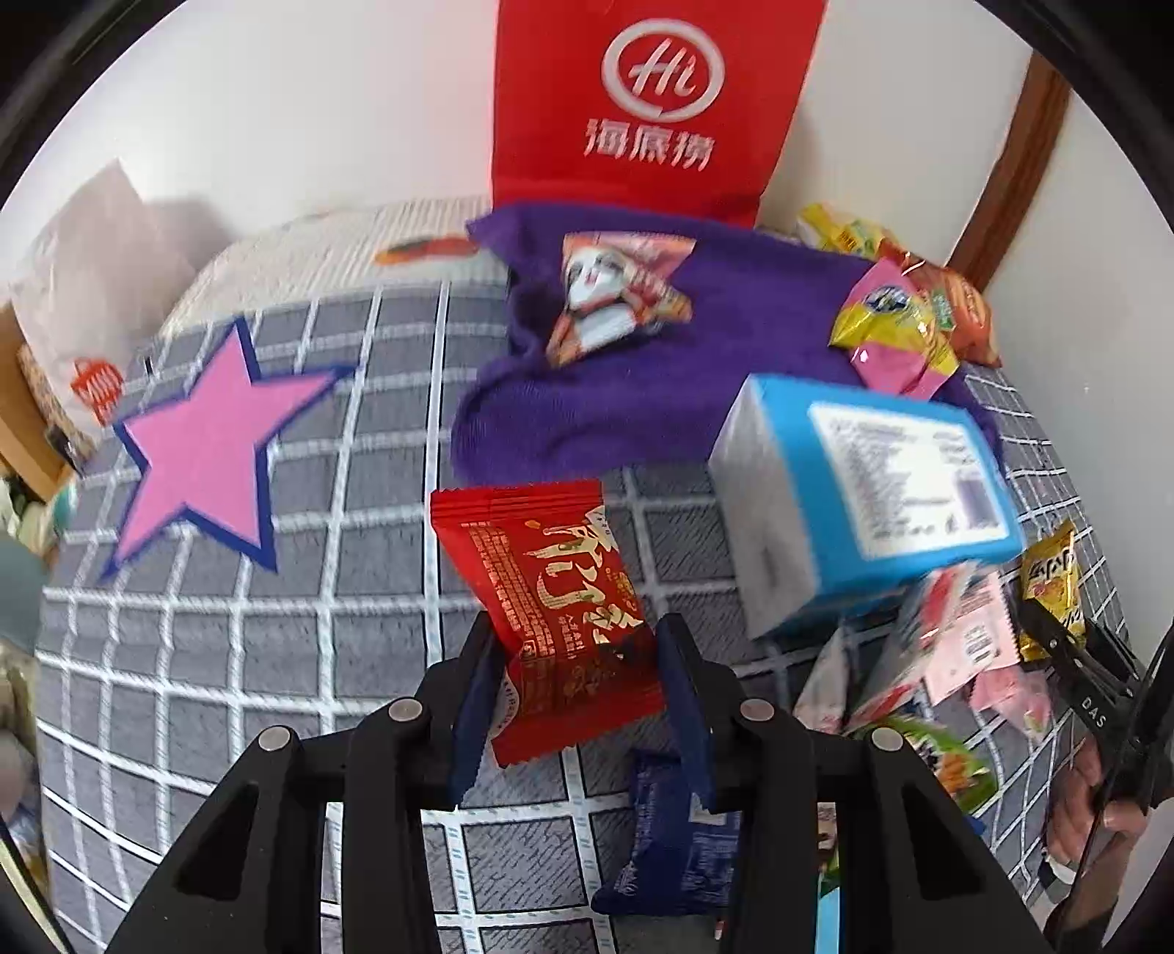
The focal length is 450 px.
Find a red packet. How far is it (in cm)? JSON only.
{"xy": [536, 551], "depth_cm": 11.8}
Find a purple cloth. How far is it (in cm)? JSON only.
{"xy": [642, 398], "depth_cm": 17.4}
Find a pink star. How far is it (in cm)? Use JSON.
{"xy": [197, 448], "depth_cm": 17.6}
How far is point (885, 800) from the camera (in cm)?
4.9
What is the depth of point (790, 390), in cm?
15.6
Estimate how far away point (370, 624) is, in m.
0.15
